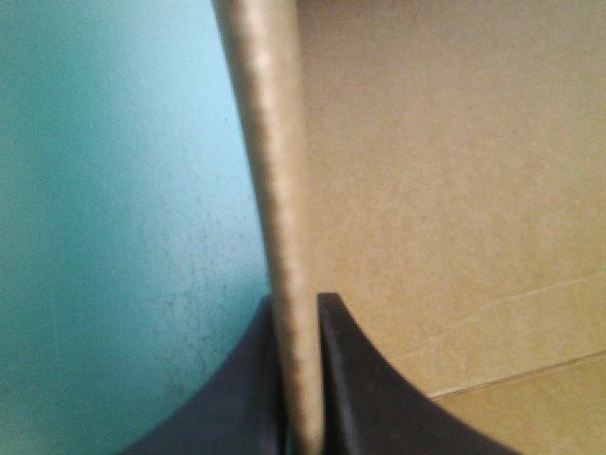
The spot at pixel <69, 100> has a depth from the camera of 15.4 in.
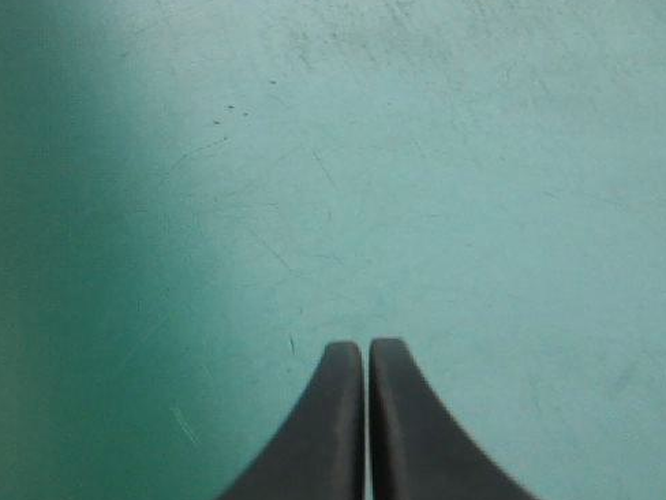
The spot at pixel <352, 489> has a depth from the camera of 3.1 in.
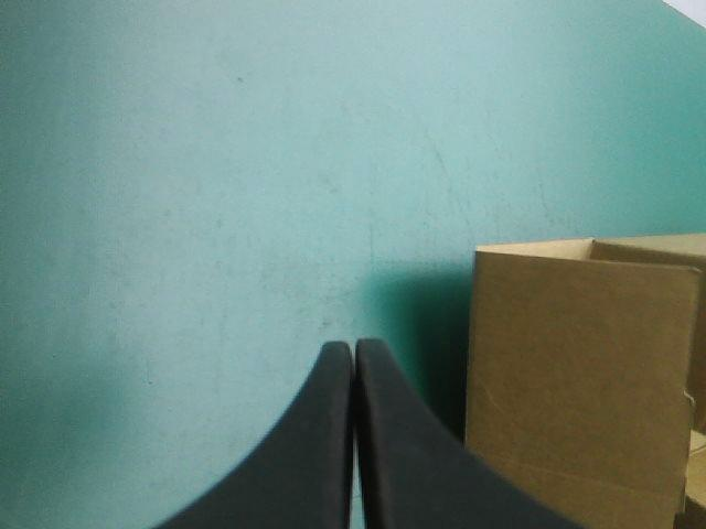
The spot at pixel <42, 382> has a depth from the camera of 9.0 in.
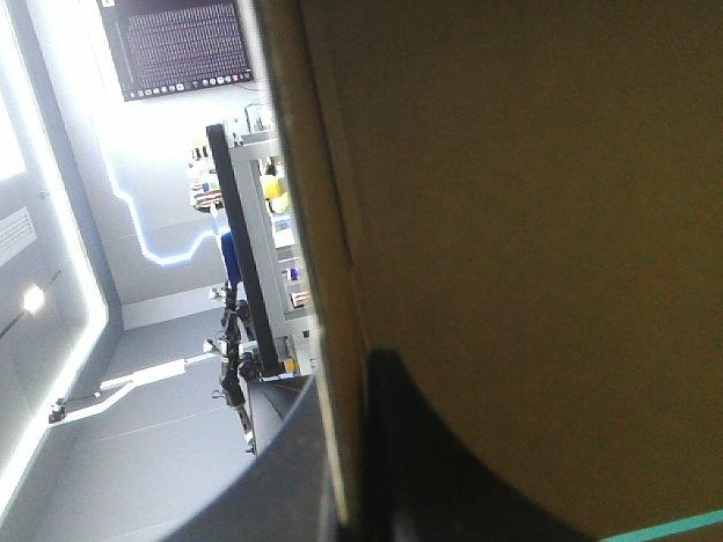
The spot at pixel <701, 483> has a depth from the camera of 6.4 in.
